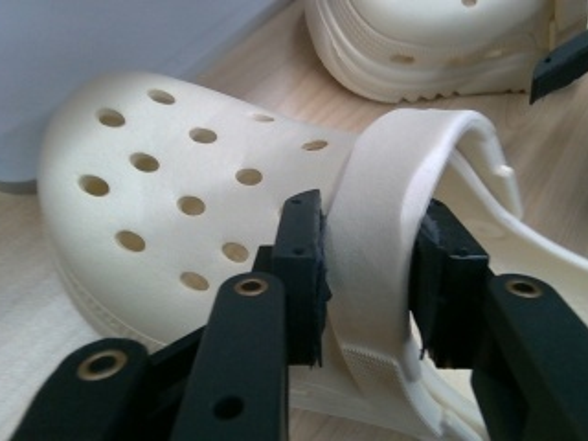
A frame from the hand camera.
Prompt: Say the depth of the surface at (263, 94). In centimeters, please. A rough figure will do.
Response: 24

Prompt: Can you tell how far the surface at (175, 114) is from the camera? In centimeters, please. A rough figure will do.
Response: 16

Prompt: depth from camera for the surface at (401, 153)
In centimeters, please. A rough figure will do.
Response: 9

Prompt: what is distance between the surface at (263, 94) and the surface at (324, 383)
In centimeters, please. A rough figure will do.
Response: 18

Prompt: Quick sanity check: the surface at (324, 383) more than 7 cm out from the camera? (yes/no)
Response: yes

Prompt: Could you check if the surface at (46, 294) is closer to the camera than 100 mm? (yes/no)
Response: no

